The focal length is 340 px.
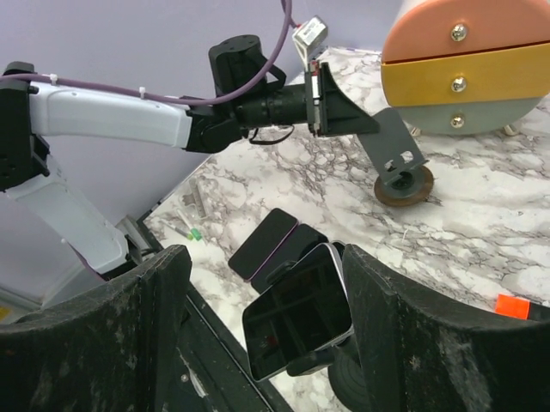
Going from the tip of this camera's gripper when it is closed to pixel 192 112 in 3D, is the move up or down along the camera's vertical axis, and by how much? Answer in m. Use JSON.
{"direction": "up", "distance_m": 0.145}

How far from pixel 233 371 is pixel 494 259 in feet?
1.349

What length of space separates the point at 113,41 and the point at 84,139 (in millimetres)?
213

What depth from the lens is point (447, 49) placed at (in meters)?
0.468

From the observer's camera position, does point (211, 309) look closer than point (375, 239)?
No

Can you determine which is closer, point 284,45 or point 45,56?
point 45,56

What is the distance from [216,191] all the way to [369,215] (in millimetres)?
364

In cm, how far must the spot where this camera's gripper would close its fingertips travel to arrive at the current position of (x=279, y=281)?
15.6

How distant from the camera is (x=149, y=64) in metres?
0.742

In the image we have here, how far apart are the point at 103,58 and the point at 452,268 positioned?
751 mm

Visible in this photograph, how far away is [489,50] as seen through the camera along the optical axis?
44.8 centimetres

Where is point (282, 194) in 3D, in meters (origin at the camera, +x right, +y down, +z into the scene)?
(0.009, -0.029, 0.693)

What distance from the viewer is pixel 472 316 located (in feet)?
0.230

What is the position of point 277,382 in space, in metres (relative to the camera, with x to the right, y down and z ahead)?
(-0.001, 0.249, 0.478)

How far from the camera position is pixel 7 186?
1.267 ft

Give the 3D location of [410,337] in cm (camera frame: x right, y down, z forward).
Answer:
(2.9, 2.8, 7.3)

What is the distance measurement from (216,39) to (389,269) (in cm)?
84.5

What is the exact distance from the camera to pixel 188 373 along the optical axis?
21.17 inches

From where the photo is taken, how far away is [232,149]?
854 mm

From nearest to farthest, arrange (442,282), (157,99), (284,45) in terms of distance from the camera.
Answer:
1. (157,99)
2. (442,282)
3. (284,45)

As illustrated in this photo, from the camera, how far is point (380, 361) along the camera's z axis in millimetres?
96

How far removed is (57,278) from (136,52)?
1.877 feet

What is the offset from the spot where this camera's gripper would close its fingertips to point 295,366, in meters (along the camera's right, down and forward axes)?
(0.019, 0.103, 0.111)

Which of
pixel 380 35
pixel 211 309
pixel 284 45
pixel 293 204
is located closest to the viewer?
pixel 211 309

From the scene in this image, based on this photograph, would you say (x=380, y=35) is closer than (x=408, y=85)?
No

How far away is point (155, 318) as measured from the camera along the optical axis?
106 millimetres

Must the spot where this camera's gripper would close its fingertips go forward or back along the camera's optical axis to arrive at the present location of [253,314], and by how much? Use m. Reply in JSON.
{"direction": "forward", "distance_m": 0.176}
